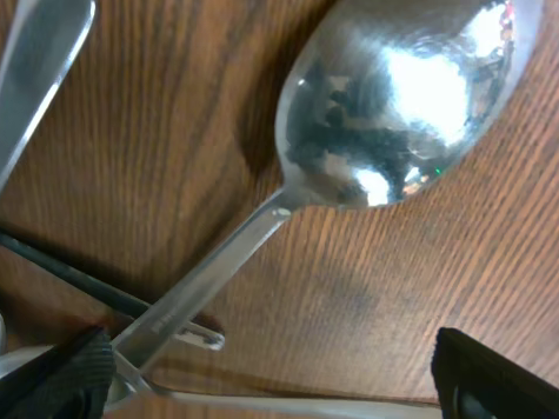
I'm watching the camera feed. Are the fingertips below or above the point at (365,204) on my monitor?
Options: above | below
below
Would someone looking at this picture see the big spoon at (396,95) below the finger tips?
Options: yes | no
no
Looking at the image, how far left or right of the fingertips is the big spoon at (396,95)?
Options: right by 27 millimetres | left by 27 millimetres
right by 27 millimetres
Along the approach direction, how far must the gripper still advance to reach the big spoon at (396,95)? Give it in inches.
0.4 inches
